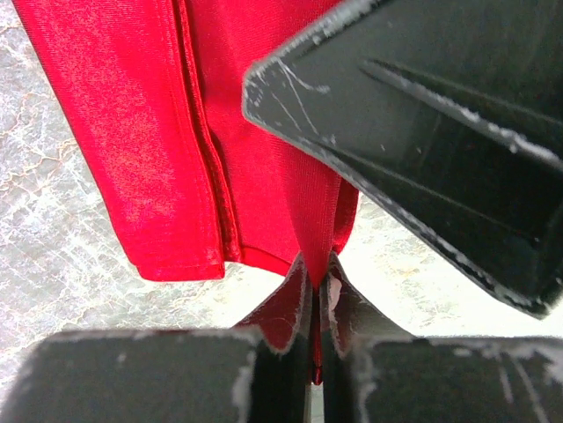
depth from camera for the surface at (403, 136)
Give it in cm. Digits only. 7.5
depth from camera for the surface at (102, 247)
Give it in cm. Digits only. 23.7
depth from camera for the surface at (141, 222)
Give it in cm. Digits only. 21.0
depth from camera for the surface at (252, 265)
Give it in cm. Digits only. 21.5
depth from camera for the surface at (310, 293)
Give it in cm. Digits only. 10.3
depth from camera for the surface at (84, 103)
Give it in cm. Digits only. 18.3
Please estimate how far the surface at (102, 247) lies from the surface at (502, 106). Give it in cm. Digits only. 23.1
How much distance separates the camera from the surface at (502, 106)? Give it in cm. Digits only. 6.0
